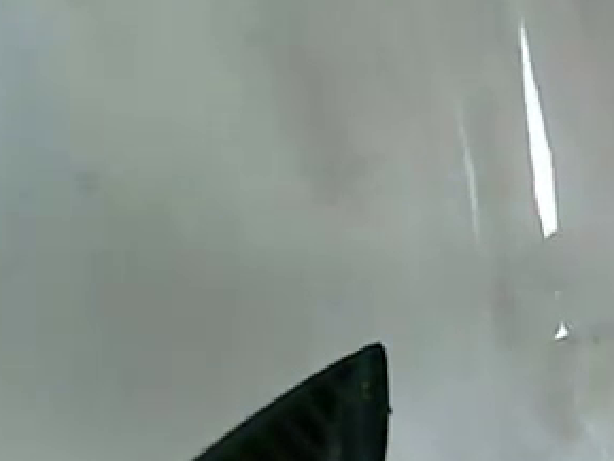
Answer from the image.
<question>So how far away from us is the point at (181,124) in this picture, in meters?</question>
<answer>Approx. 0.155 metres.</answer>
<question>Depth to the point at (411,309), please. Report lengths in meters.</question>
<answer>Approx. 0.156 metres.</answer>
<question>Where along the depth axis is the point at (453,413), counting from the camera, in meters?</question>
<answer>Approx. 0.159 metres.</answer>
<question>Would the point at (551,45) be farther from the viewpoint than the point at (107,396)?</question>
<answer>No.</answer>
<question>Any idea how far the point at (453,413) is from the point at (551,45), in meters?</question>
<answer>Approx. 0.062 metres.</answer>
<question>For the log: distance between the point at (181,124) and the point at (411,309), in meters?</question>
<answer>Approx. 0.046 metres.</answer>
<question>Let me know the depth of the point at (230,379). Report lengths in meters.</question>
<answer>Approx. 0.163 metres.</answer>
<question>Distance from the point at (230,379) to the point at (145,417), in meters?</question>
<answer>Approx. 0.017 metres.</answer>
